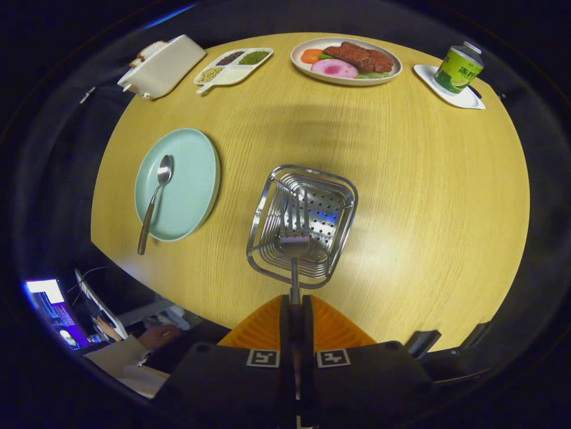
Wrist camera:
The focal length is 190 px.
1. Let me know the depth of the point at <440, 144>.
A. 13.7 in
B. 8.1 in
B
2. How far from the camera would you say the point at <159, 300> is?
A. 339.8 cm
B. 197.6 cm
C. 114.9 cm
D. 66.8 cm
C
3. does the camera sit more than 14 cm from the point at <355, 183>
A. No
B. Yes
B
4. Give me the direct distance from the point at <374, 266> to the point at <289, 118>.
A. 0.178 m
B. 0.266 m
B
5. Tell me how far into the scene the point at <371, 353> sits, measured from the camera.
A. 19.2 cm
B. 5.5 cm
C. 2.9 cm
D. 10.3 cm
B
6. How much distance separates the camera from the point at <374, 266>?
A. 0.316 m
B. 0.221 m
B
